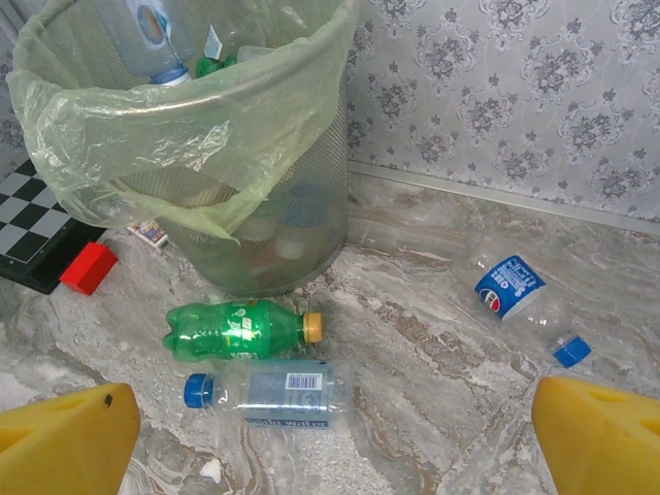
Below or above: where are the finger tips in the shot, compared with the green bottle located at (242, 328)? below
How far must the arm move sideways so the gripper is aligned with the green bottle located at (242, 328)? 87mm left
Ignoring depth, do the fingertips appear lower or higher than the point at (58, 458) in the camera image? higher
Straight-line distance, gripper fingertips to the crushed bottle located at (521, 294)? 351mm
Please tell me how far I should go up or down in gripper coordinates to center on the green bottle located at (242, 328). 167mm down
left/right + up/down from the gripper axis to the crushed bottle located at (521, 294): 186mm right, then 136mm down
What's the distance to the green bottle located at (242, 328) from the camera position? 394mm
